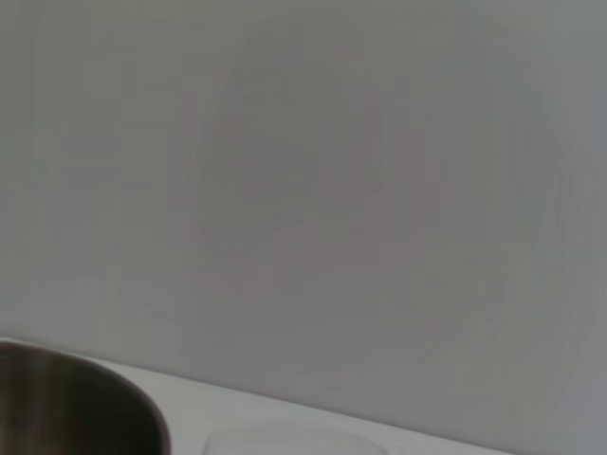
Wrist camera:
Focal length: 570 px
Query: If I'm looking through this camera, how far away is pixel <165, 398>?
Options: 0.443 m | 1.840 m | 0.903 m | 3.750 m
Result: 0.443 m
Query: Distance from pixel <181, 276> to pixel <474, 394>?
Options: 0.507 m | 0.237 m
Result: 0.237 m
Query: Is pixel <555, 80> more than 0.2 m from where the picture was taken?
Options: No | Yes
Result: Yes
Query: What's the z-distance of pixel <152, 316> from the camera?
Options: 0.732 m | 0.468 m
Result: 0.468 m
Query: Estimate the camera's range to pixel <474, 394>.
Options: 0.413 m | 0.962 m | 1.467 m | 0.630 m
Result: 0.413 m
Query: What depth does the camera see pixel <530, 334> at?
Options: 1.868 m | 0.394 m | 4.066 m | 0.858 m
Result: 0.394 m
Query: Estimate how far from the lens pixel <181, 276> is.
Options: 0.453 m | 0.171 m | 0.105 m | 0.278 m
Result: 0.453 m
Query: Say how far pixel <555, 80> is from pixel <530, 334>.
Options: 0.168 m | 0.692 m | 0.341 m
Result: 0.168 m
